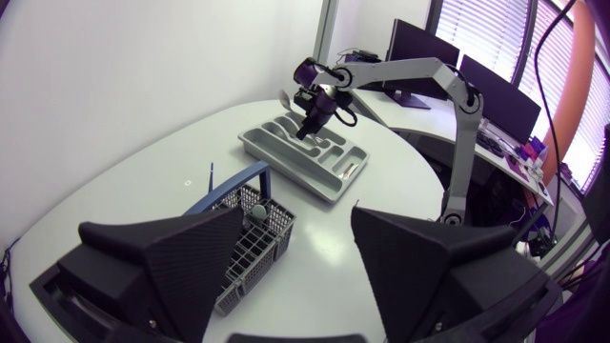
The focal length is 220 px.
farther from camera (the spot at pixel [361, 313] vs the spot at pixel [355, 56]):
The spot at pixel [355, 56].
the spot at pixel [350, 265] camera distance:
42.4 cm.
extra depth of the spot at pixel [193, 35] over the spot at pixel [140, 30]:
17.5 cm.
